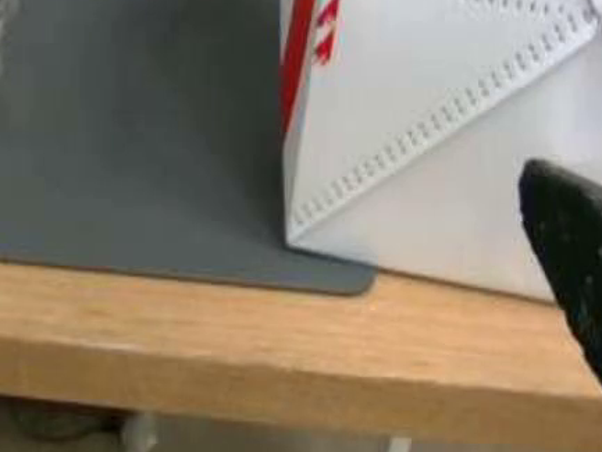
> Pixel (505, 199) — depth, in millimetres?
It's about 258 millimetres away.
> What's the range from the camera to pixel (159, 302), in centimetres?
Somewhere near 23.9 centimetres.
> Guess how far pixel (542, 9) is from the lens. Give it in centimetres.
23.5 centimetres from the camera.
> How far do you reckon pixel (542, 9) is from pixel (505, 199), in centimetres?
About 5.2 centimetres, straight-line.
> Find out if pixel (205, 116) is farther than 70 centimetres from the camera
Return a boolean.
false
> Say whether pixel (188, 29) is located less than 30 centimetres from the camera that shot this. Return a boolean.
false
